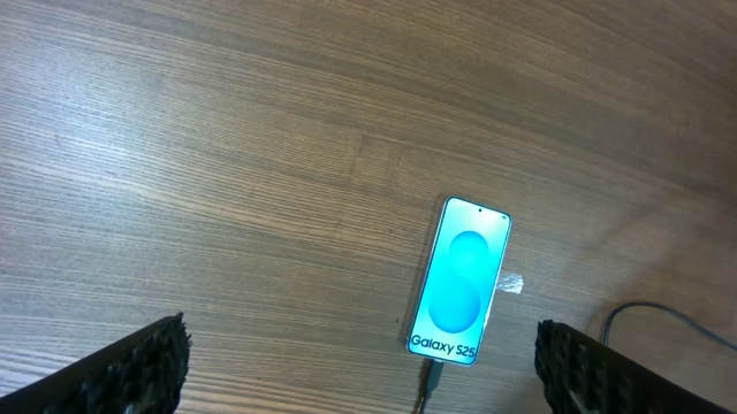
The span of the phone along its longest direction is 146 millimetres.
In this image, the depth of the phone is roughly 344 millimetres.
